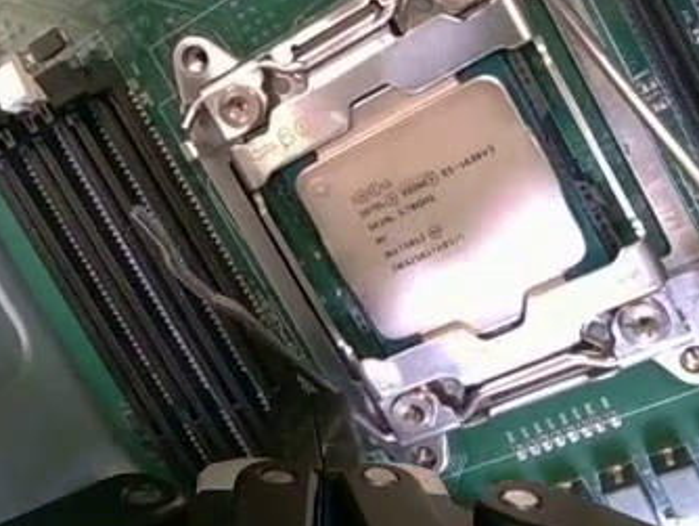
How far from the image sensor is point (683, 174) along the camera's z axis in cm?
15.1

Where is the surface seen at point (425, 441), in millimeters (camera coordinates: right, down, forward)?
(15, 37, 177)

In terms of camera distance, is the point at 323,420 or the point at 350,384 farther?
the point at 350,384

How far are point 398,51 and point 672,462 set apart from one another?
9.5 centimetres

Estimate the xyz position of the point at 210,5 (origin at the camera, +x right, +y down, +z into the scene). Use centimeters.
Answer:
(-2.7, -5.0, 15.6)

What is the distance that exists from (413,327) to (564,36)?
60 mm

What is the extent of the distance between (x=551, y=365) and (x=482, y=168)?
0.041m

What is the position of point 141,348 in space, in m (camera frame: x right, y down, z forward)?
(-0.047, 0.019, 0.182)

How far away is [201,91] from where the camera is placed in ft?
0.521

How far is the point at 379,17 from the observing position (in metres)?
0.146

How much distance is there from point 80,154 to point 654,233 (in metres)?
0.112

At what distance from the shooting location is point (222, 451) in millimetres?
187

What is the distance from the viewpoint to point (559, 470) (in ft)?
0.579

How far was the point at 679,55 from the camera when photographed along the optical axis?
14.5 centimetres

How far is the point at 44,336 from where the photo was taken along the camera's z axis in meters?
0.184

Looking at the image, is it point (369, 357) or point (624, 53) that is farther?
point (369, 357)

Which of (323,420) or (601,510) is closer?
(601,510)

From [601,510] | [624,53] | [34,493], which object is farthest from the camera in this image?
[34,493]

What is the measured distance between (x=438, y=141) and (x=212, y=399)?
0.077 meters

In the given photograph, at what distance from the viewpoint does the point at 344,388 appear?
0.176 meters

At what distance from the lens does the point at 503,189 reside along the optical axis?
152 mm

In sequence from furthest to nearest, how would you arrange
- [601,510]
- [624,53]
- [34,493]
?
[34,493] > [624,53] > [601,510]
